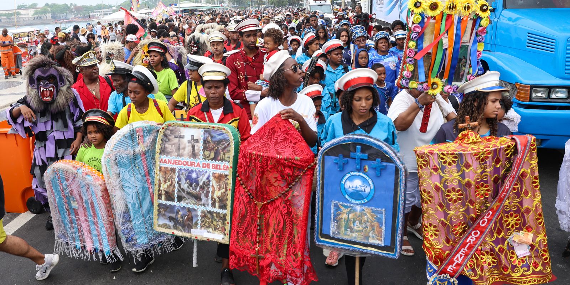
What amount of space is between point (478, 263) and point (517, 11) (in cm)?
483

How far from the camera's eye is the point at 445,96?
3.86m

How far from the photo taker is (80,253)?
13.3 feet

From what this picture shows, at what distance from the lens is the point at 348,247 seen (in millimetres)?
3145

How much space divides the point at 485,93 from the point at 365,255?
1.60m

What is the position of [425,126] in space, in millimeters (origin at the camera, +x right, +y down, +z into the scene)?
(1249, -144, 3840)

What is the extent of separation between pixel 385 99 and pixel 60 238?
448cm

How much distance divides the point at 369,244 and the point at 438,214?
52 centimetres

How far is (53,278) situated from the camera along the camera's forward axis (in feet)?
13.7

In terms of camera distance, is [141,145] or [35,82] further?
[35,82]

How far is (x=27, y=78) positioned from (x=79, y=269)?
2.29 metres

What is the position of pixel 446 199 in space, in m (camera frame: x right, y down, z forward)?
(1.11, 0.39, 2.95)

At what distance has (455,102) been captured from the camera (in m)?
4.66

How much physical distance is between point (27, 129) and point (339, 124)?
12.4 feet

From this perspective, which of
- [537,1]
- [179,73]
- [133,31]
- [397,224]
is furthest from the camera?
[133,31]

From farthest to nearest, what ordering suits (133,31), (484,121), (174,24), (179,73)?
(174,24), (133,31), (179,73), (484,121)

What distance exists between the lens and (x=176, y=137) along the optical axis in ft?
11.8

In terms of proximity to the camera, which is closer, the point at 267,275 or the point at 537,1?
the point at 267,275

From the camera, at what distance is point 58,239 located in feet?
13.4

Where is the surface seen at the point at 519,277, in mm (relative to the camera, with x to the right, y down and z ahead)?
(1605, 924, 2953)

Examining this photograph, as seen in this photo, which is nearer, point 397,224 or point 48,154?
point 397,224

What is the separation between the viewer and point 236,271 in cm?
418

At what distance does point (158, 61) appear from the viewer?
21.6 feet
